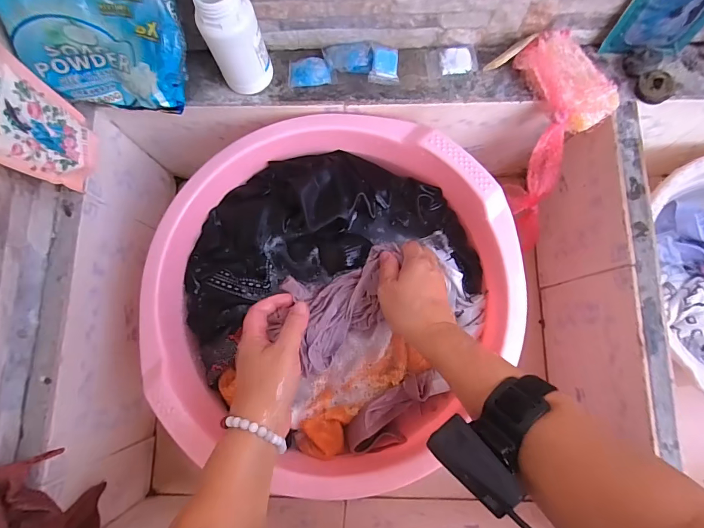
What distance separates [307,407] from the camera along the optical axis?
0.431 metres

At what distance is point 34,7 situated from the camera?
0.356 metres

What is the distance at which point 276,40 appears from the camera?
45.1cm

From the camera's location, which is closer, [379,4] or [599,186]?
[379,4]

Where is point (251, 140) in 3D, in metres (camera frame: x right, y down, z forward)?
(-0.121, -0.148, 0.472)

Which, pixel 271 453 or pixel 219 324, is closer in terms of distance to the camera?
pixel 271 453

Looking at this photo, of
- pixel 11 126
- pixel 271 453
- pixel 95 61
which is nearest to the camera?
pixel 271 453

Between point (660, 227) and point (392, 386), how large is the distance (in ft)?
1.510

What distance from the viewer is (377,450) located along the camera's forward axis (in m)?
0.421

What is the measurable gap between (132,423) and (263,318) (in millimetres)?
296

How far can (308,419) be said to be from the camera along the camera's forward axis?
16.75 inches

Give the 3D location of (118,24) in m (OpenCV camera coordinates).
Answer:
(-0.225, -0.230, 0.378)

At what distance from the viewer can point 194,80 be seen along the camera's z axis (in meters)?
0.467

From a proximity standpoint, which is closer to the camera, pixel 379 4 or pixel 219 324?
pixel 379 4

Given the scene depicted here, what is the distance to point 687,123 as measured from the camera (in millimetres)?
486

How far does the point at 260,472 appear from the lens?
308 mm

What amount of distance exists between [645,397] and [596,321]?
10.0 cm

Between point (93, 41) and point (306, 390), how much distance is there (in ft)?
1.366

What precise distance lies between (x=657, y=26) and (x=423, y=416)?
0.485 metres

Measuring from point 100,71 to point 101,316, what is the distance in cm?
27.6

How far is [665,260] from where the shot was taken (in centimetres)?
55.7

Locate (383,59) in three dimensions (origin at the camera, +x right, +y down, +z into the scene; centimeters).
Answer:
(3.6, -23.3, 44.8)

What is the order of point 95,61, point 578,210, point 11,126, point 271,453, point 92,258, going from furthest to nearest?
point 578,210 > point 92,258 > point 95,61 > point 11,126 > point 271,453
